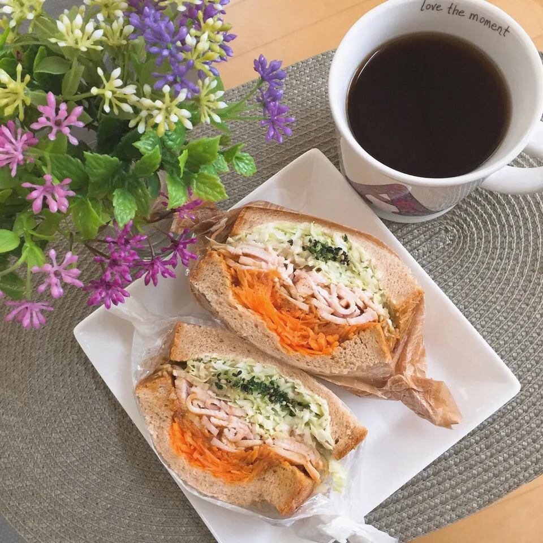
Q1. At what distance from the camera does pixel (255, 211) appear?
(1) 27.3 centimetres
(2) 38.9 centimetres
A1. 2

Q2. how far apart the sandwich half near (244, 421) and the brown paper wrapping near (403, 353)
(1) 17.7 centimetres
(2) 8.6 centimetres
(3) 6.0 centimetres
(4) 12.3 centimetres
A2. 2

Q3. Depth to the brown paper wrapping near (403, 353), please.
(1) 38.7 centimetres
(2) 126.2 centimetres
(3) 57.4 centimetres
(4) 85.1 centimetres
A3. 1

